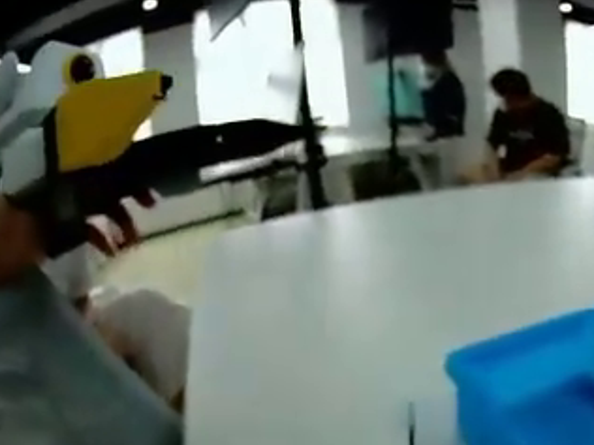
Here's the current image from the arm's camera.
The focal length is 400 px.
What's the additional depth of the spot at [207, 267] compared with the spot at [459, 284]? 0.21m
What distance is the spot at [465, 154] from the camera at? 2.30m
How far away from the viewer does the spot at [239, 25] sit? 3.93m
